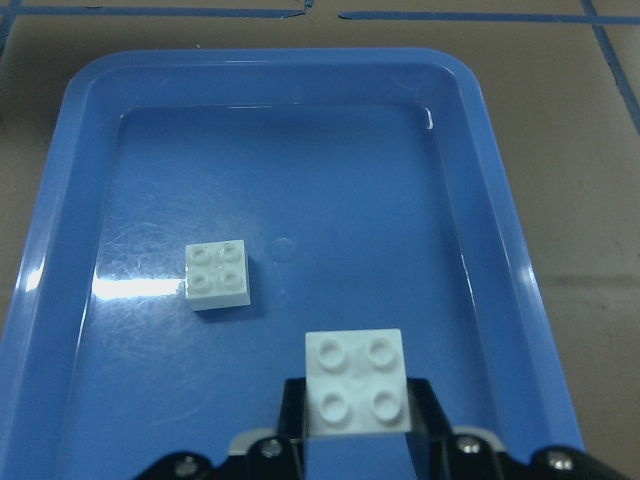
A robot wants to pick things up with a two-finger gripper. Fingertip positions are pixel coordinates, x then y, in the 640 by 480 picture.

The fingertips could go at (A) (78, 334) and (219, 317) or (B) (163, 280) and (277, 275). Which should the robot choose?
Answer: B

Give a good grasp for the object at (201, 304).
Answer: [[171, 284], [268, 273]]

